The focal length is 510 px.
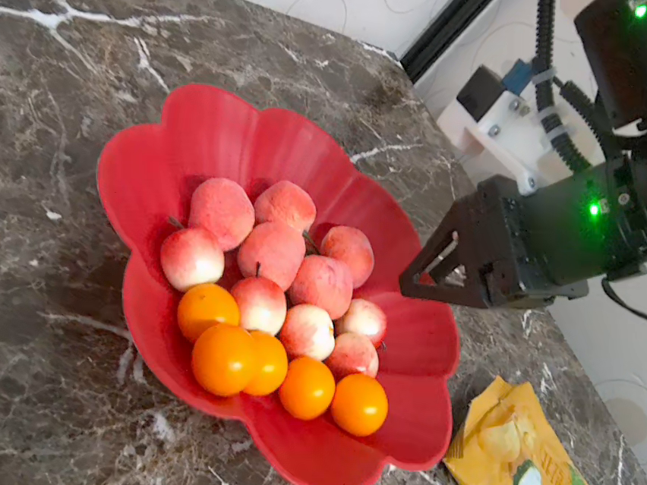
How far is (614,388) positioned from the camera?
2.149 feet

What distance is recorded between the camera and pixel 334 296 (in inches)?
12.98

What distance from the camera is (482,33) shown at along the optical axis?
0.751 m

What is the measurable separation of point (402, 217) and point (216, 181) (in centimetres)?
15.8

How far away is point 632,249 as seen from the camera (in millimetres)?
269

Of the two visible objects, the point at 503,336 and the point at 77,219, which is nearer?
the point at 77,219

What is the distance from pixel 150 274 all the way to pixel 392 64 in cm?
56.3

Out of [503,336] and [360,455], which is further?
[503,336]

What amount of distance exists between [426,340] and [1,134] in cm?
29.3

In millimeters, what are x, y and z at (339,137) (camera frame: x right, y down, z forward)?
(15, -95, 522)

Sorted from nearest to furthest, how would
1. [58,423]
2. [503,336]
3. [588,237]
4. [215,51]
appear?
[58,423] → [588,237] → [215,51] → [503,336]

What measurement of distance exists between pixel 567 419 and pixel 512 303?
29.2cm

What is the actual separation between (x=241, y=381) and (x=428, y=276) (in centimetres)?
18.8

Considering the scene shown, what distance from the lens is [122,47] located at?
1.263 feet

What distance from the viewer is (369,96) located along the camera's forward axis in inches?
24.38

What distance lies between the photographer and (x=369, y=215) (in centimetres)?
40.5

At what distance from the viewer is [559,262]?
0.292 m

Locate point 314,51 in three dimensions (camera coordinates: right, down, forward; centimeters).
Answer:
(-1.2, -19.6, 59.0)

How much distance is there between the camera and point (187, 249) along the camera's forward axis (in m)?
0.279

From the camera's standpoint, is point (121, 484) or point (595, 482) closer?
point (121, 484)

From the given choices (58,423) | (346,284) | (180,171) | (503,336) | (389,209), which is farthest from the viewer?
(503,336)

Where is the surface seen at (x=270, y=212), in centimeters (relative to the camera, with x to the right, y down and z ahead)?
(-3.7, -1.7, 34.7)
